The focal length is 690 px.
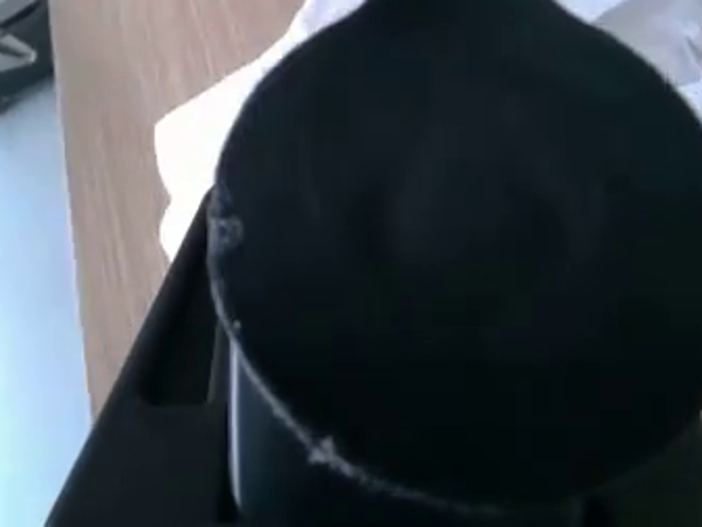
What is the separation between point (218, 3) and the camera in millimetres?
457

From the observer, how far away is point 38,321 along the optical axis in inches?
55.36

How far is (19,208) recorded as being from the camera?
5.212 feet

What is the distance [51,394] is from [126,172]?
1065 mm

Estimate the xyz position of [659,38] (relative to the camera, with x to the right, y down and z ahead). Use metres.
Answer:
(0.140, -0.103, 0.317)

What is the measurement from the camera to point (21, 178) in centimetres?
164.4

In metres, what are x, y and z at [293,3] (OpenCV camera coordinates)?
(-0.038, -0.168, 0.432)

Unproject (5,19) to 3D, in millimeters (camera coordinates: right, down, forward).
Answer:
(-860, -606, 1601)

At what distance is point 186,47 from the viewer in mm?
442

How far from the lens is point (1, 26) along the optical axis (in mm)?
1605

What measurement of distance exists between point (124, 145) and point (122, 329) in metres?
0.130

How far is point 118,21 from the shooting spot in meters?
0.482

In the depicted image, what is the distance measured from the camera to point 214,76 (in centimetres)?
41.8

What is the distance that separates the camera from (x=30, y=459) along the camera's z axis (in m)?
1.249
